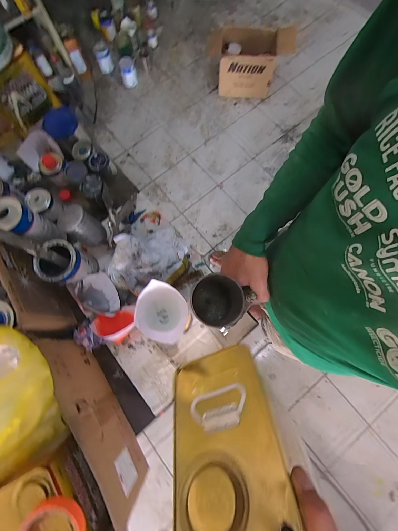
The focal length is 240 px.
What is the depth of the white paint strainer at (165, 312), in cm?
54.0
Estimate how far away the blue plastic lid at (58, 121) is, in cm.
72.2
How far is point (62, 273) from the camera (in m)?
0.581
